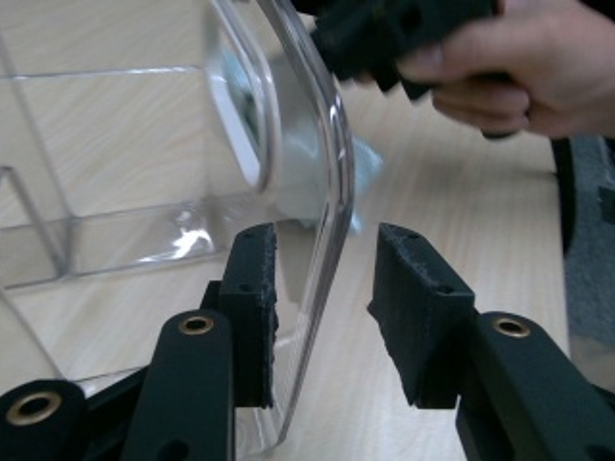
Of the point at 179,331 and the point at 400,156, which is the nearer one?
the point at 179,331

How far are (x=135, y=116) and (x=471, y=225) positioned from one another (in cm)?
24.5

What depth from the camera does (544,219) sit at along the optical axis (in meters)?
0.273

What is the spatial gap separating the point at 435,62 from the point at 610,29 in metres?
0.090

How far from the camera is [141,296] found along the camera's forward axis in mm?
202

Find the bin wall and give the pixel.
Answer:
[319, 239]

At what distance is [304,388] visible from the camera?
0.180m

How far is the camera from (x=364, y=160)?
0.294m

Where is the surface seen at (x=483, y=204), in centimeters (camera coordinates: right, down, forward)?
(11.4, -1.7, 27.6)

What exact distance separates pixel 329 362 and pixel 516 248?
13.8cm

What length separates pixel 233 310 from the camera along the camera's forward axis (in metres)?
0.073

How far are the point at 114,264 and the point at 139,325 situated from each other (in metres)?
0.041

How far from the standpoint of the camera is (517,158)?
1.033 feet

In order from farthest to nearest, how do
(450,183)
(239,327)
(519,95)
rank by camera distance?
(450,183) → (519,95) → (239,327)

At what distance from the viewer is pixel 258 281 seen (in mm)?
77

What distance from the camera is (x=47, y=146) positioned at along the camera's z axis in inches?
10.58

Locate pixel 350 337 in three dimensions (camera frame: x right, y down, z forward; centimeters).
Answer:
(2.0, 5.1, 20.0)

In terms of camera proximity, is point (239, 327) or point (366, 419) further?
point (366, 419)
